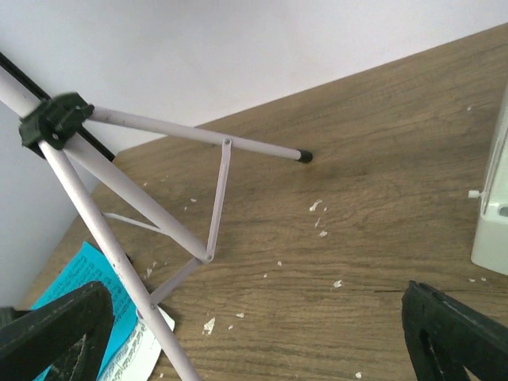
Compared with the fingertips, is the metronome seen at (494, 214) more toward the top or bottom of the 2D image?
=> The metronome seen at (494, 214) is nearer the top of the 2D image than the fingertips.
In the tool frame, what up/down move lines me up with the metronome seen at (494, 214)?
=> It's 4.1 centimeters down in the gripper's frame.
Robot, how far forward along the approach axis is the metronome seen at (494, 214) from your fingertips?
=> I'd say 12.9 centimeters.
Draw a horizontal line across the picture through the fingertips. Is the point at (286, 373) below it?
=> Yes.
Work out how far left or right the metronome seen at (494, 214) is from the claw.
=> Estimate: 17.6 centimeters right.
